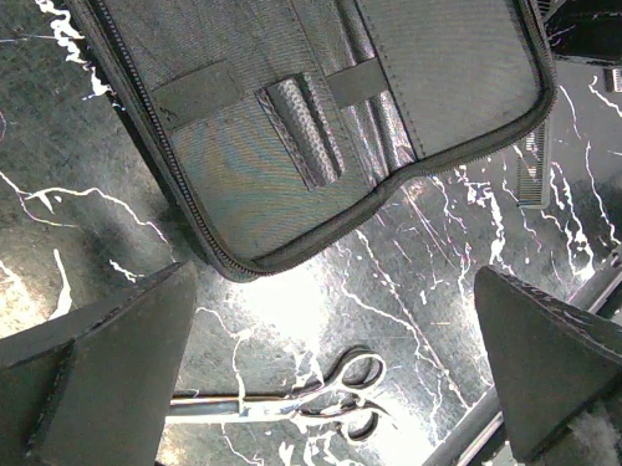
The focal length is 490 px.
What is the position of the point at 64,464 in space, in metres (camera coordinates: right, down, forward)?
(-0.041, 0.038, 0.084)

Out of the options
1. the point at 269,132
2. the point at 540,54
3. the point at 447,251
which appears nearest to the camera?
the point at 269,132

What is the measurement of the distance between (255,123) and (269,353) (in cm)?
11.7

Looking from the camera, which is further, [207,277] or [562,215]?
[562,215]

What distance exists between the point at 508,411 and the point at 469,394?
0.211 m

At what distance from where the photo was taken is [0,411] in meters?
0.068

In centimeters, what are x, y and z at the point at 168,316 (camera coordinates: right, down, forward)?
(-3.7, 2.2, 12.9)

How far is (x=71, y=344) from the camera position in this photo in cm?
8.7

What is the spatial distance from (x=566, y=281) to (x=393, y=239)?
0.154 meters

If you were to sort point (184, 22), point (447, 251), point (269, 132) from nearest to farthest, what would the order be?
1. point (184, 22)
2. point (269, 132)
3. point (447, 251)

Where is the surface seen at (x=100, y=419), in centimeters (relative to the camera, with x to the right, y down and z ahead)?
(-4.0, 3.5, 9.5)

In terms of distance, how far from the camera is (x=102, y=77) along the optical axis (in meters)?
0.208

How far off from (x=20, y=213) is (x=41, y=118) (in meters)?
0.040

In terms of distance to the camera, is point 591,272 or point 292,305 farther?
point 591,272

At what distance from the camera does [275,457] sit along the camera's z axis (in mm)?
264

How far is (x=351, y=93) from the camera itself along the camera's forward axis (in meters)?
0.244

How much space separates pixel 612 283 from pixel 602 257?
0.091ft

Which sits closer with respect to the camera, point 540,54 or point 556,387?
point 556,387

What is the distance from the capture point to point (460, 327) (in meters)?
0.304

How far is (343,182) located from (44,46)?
0.469 feet

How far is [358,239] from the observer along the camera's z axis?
0.875ft

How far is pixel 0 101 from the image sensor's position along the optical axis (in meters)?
0.195

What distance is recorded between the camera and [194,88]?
0.206m
